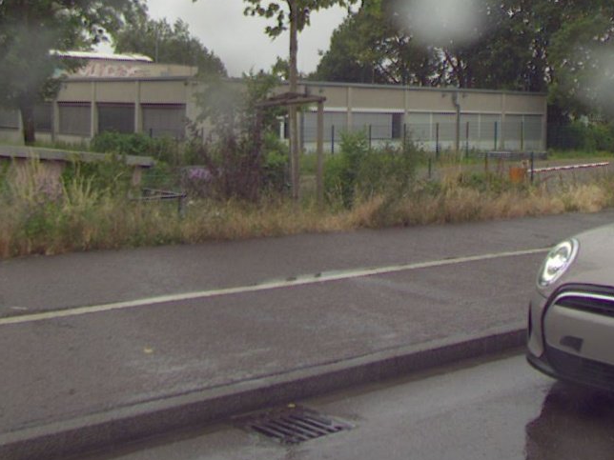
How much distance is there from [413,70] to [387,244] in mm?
68716

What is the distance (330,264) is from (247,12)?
5.35 metres

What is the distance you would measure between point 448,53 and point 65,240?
70.8m

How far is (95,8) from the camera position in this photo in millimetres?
39814

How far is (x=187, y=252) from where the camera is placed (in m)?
9.03

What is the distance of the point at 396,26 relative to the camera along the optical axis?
244 feet

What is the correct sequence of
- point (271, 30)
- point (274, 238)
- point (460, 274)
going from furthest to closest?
point (271, 30) → point (274, 238) → point (460, 274)

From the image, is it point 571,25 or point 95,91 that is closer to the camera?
point 95,91

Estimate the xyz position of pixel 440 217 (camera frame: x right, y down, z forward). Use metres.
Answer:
(1.74, -0.16, 12.39)

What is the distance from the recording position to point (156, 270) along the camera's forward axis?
8131 millimetres

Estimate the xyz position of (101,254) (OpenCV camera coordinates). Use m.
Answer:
(-1.91, 0.22, 8.82)

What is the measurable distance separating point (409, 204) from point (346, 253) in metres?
2.69

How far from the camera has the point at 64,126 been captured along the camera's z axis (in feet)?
186

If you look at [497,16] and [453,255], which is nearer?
[453,255]

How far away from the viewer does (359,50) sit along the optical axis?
259ft

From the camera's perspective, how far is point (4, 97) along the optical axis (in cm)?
3569

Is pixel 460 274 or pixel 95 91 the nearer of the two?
pixel 460 274

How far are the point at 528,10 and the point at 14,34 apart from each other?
46179mm

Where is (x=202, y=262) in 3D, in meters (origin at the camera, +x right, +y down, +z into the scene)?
(-0.94, 0.28, 8.63)

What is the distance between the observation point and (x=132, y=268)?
819cm

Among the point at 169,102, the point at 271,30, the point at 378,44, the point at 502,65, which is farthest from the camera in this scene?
the point at 378,44

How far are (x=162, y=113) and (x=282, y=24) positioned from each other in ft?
120

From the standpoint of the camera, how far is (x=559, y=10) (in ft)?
216
